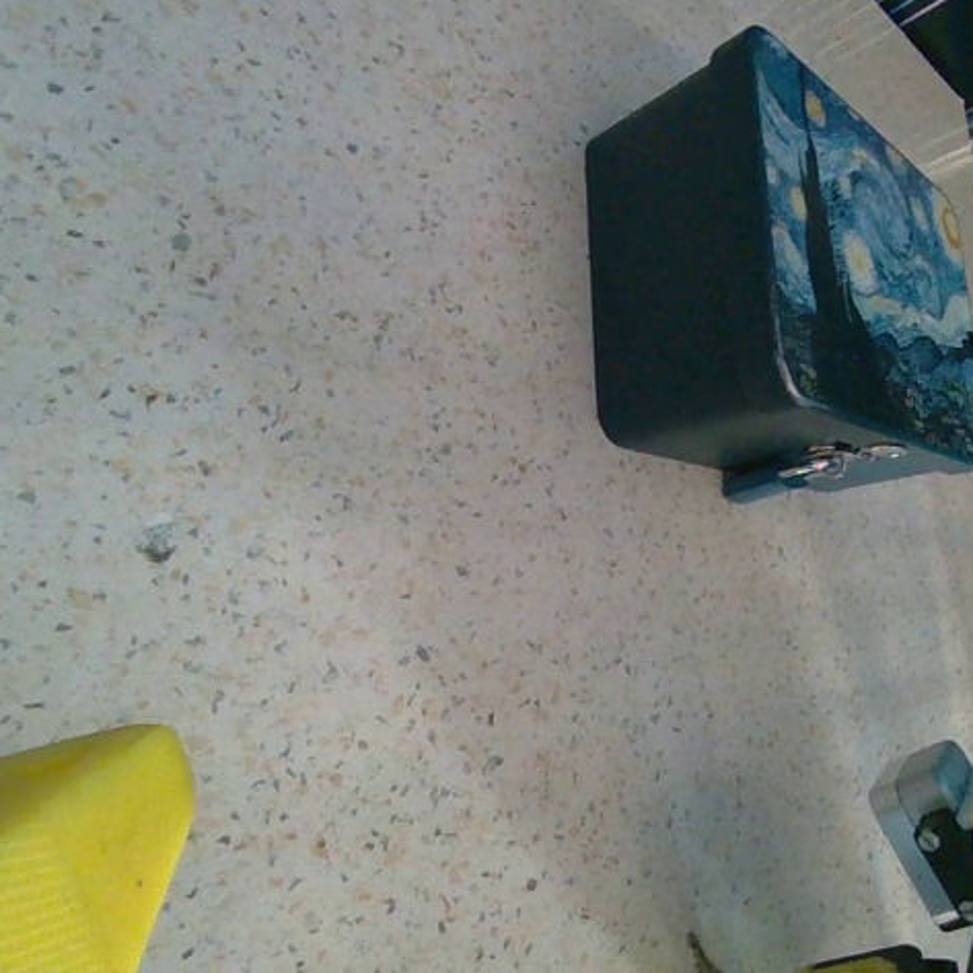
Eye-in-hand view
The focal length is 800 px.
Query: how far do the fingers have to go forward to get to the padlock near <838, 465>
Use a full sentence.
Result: The padlock near <838, 465> lies ahead of the gripper tips, along the gripper axis, by 209 millimetres.
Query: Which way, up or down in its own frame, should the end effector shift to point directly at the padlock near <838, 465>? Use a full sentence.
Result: In the gripper's own frame, the vertical direction toward the padlock near <838, 465> is down.
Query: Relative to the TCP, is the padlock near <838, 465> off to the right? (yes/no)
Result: Yes.
